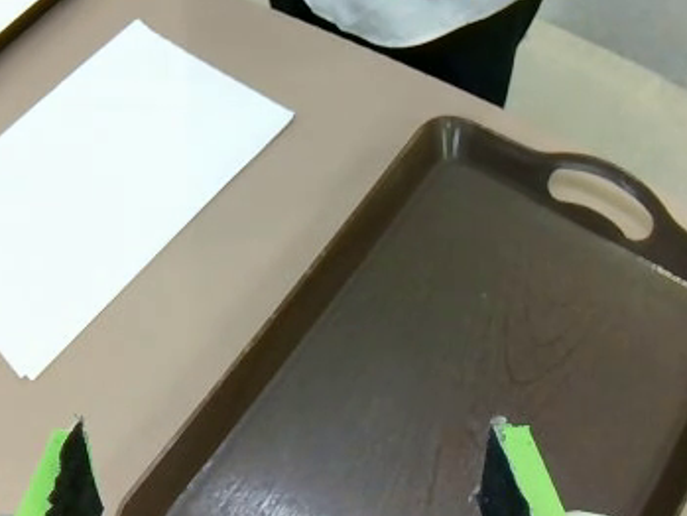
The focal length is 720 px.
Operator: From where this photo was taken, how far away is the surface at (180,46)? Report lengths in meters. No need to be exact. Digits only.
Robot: 0.66
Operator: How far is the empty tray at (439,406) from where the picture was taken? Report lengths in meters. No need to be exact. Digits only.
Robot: 0.45
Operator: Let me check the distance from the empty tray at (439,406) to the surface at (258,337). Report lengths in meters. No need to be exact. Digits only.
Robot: 0.13
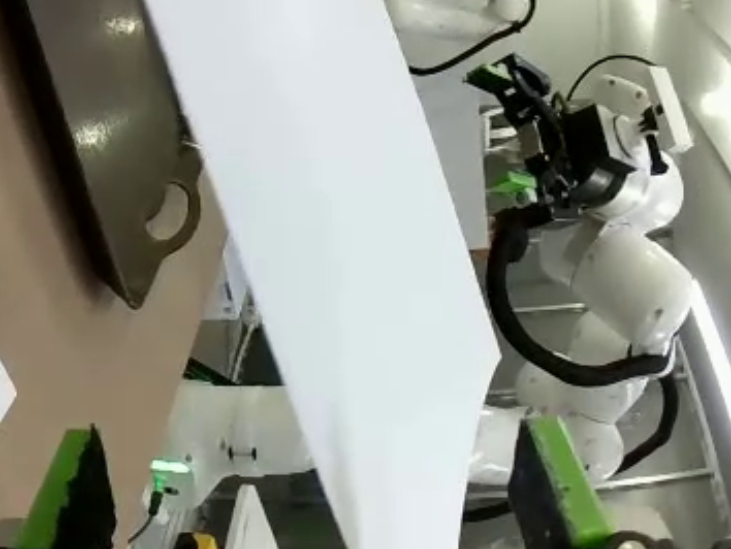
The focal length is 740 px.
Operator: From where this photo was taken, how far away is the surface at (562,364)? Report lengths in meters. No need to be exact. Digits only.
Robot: 0.74
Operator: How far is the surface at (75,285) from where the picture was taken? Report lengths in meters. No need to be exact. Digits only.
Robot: 0.51
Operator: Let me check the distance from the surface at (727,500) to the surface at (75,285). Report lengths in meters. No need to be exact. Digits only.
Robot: 4.23
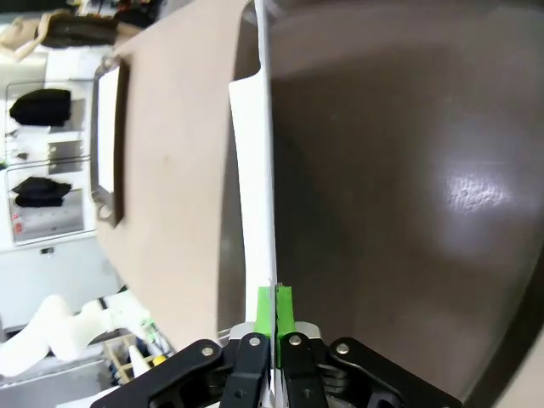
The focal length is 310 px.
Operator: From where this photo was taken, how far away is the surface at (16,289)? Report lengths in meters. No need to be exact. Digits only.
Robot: 3.02
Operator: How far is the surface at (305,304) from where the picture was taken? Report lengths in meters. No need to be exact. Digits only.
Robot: 0.32
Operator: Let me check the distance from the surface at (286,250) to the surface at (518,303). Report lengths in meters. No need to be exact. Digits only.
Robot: 0.23
